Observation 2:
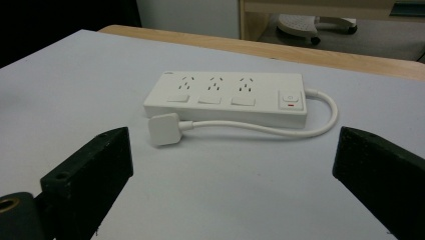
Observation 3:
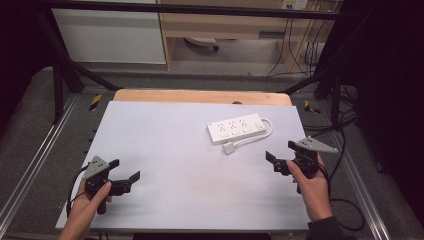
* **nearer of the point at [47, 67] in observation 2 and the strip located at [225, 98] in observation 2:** strip located at [225, 98] in observation 2
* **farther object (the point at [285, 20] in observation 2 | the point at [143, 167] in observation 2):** point at [285, 20] in observation 2
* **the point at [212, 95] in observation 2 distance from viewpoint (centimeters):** 29.6
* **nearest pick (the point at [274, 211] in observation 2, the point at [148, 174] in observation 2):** point at [274, 211] in observation 2
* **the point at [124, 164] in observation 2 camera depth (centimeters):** 8.4
